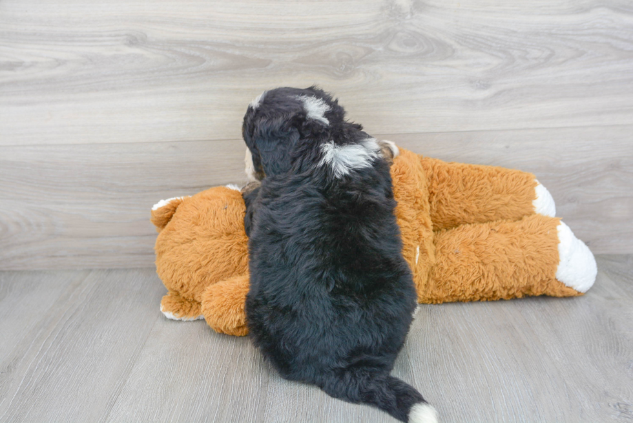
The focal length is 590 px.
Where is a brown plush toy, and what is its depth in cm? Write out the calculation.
Location: (436, 240)
Endpoints: (158, 256), (568, 230)
Size in pixels = √((568 - 158)² + (256 - 230)²) = 411 px
True size ≈ 44.0 cm
Depth = focal length · true size / size in pixels = 590 · 44.0 / 411 = 63.2 cm
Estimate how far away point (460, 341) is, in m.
0.588
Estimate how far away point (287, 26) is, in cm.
65.6
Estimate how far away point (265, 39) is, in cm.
66.1
